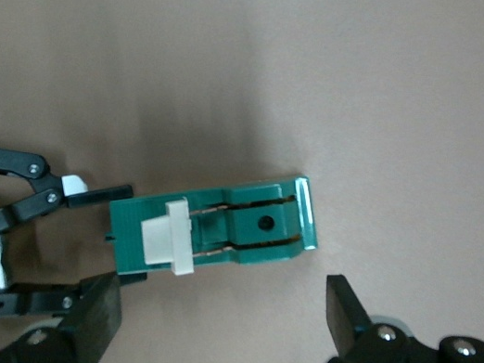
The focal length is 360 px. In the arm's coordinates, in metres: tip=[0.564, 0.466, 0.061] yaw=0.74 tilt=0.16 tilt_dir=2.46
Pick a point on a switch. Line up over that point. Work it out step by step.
Switch: at (253, 225)
Going straight down, the gripper lands at: (227, 265)
Gap right in the image ~ 0.015 m
Gap up in the image ~ 0.024 m
Image right, in the arm's axes = (cos(yaw), sin(yaw)) = (cos(0.74), sin(0.74)) = (0.738, 0.674)
Image up, in the arm's axes = (-sin(yaw), cos(yaw)) = (-0.674, 0.738)
Move = gap right * image right + gap up * image up = 0.015 * (0.738, 0.674) + 0.024 * (-0.674, 0.738) = (-0.005, 0.028) m
Goal = tip + move = (0.564, 0.466) + (-0.005, 0.028) = (0.559, 0.494) m
Length of the move = sqrt((-0.005)**2 + 0.028**2) = 0.028 m
Already lined up (within 0.02 m)? 0.028 >= 0.02, so no
